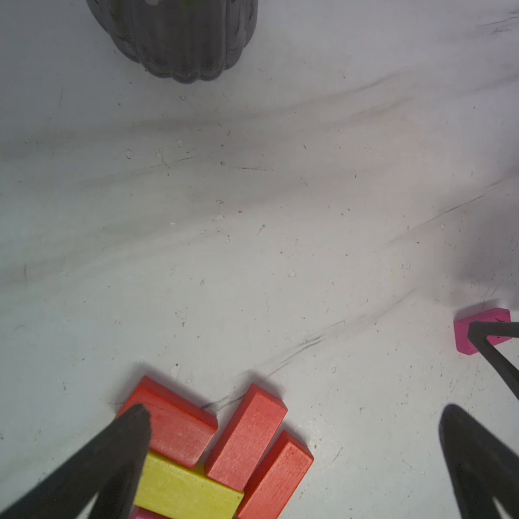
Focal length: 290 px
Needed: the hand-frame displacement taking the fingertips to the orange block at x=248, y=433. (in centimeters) 3.5 cm left; 10.9 cm down; 6.8 cm forward
